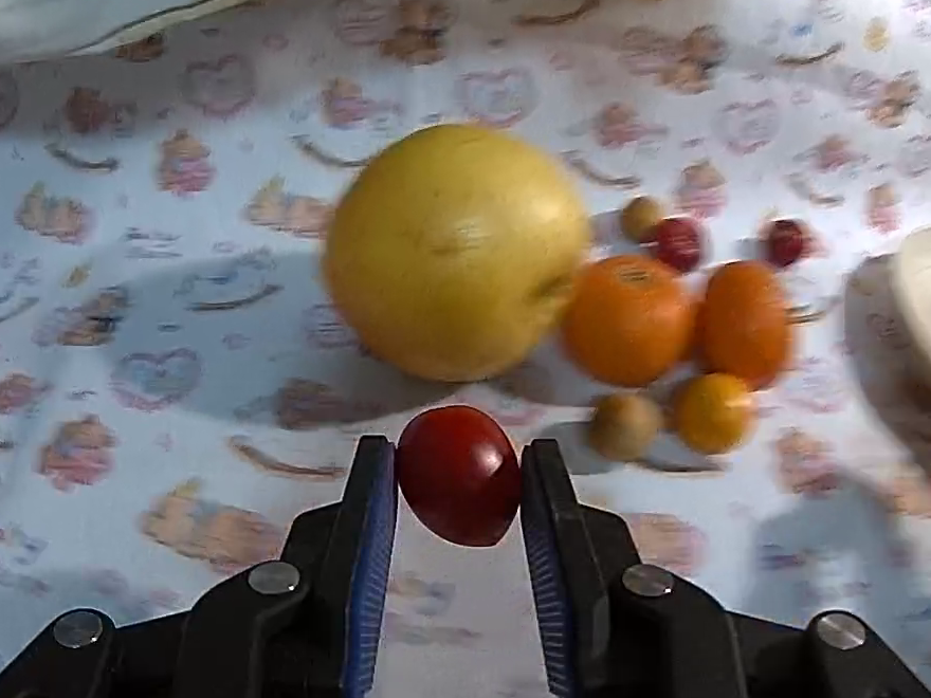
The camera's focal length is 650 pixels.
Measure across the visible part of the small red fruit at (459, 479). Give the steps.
Physical span: about 2.7 cm
Endpoints: (459, 405), (459, 545)
Span in the image = 545 - 405 = 140 px
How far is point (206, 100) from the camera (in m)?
0.286
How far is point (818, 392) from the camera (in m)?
0.236
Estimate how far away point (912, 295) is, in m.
0.271
